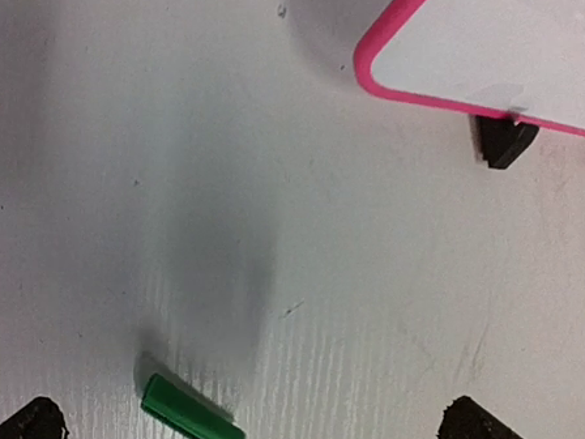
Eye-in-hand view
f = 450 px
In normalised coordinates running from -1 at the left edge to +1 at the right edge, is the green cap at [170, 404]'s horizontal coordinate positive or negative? Negative.
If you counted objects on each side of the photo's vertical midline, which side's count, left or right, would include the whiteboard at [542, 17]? Right.
